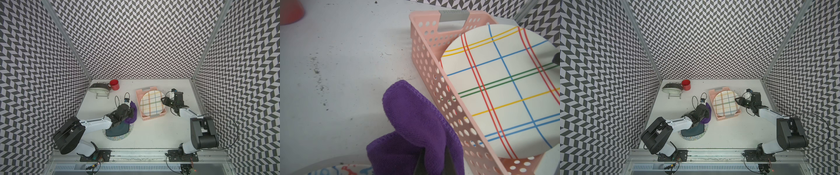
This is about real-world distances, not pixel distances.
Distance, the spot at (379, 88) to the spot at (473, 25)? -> Straight line: 0.262 m.
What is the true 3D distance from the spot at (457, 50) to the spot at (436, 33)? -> Roughly 0.059 m.
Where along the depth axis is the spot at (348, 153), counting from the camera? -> I'd estimate 0.142 m.
